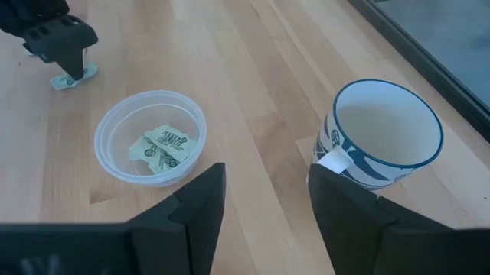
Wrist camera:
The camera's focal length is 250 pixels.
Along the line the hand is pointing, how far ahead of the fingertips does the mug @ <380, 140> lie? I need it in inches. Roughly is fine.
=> 5 in
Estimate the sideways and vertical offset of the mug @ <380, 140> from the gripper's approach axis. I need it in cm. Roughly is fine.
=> 12 cm right and 3 cm down
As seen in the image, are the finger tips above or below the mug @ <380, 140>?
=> below
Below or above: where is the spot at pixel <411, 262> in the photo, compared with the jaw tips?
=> below
